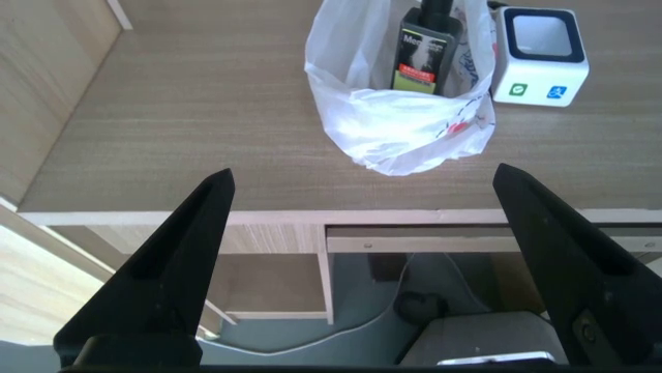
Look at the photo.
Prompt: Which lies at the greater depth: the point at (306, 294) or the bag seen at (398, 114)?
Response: The point at (306, 294).

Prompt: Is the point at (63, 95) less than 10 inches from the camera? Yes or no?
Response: No.

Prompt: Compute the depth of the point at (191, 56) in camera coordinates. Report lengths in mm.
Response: 472 millimeters.

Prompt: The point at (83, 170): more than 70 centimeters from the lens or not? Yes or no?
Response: No.

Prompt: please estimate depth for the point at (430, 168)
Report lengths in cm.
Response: 33.5 centimeters.

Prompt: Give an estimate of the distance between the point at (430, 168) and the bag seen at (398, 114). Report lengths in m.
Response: 0.064 meters.

